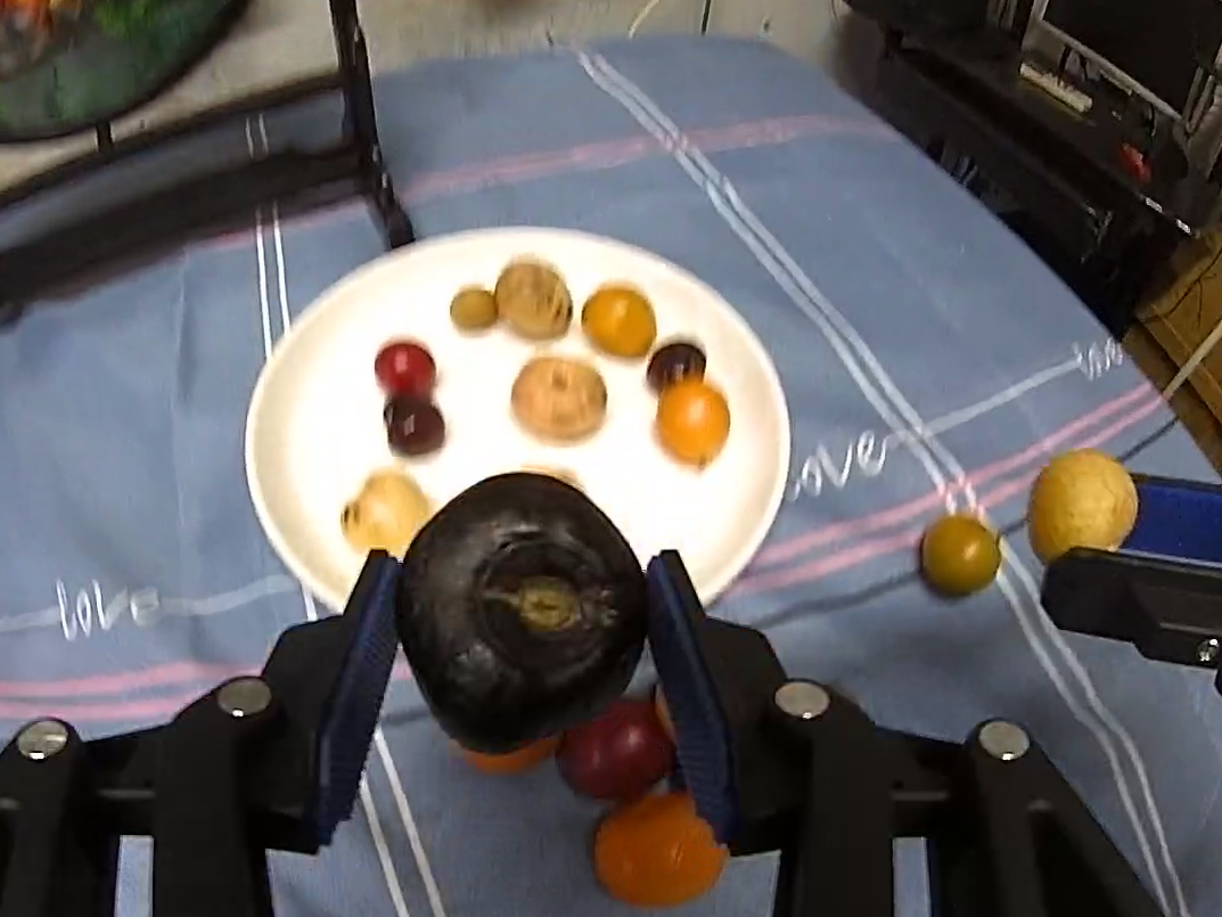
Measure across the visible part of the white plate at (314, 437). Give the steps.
Physical size ≈ 25.9 cm
Edges: (246, 422), (787, 412)
Size in pixels = √((787 - 246)² + (422 - 412)²) = 541 px
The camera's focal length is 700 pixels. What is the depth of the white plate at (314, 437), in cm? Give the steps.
Distance from the camera = focal length × physical size / size in pixels = 700 × 25.9 / 541 = 33.5 cm
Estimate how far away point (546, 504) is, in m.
0.12
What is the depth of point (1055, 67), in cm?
91.4
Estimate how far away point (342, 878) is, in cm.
21.2
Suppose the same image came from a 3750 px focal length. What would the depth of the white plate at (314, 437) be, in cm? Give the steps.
Distance from the camera = focal length × physical size / size in pixels = 3750 × 25.9 / 541 = 179.5 cm
